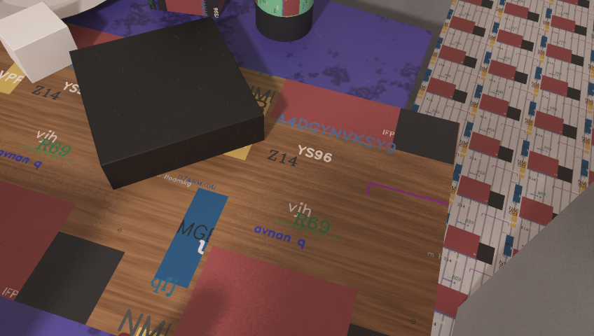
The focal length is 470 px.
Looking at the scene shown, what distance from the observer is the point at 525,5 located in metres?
2.065

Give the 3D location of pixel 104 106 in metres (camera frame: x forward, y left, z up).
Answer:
(0.487, 0.199, 0.064)

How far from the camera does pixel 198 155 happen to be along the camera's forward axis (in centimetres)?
49.8

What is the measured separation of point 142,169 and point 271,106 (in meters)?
0.166

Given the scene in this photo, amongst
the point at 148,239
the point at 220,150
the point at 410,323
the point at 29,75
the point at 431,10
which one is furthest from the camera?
the point at 431,10

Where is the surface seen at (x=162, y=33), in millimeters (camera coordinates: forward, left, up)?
(551, 157, 156)

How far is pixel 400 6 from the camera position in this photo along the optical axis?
0.798 metres

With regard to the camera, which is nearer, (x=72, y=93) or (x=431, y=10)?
(x=72, y=93)

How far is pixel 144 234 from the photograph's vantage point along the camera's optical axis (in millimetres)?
459

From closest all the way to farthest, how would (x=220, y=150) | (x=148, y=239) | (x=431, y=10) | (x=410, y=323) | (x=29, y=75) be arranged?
(x=410, y=323), (x=148, y=239), (x=220, y=150), (x=29, y=75), (x=431, y=10)

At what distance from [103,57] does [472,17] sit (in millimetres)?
1831

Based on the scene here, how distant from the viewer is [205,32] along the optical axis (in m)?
0.556

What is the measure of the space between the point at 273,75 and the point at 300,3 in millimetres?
94

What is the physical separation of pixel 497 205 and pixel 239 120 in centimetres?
123.3

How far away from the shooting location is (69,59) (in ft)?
1.878

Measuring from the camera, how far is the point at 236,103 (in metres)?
0.497

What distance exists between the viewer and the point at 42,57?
0.545 m

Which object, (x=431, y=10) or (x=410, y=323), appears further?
(x=431, y=10)

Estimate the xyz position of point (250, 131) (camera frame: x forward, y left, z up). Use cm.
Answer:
(50.5, 5.0, 3.8)

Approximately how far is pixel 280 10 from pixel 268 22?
0.028 m

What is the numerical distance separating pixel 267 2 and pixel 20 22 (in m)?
0.285

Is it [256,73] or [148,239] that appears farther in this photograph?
[256,73]

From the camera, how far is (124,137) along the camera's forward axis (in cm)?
46.6
